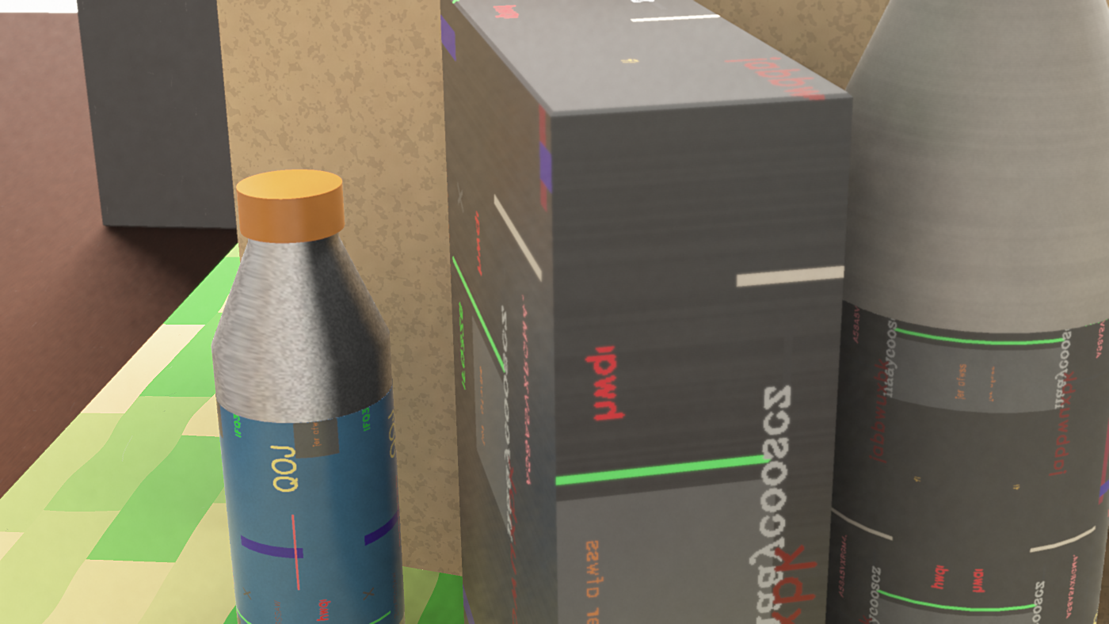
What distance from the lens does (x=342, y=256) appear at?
1.523 feet

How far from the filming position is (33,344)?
254.0 centimetres

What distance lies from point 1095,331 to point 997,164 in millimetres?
49

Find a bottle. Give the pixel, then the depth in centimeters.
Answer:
(306, 416), 45.8 centimeters

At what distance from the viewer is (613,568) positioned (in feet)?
1.136

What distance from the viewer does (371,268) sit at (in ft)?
1.735

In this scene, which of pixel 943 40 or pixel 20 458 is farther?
pixel 20 458

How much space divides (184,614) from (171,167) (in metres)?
2.607

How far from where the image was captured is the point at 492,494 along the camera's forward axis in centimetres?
43.2

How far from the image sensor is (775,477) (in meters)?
0.347

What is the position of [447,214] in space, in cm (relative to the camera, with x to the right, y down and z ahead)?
(-3.4, -3.1, 51.3)

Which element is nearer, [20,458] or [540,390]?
[540,390]

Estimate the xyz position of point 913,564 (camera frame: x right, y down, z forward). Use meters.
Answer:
(0.087, 0.061, 0.388)

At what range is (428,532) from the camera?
1.831ft

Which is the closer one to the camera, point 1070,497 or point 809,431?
point 809,431

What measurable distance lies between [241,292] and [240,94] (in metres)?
0.092

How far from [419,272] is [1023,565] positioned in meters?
0.222

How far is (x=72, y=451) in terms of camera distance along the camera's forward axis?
25.89 inches
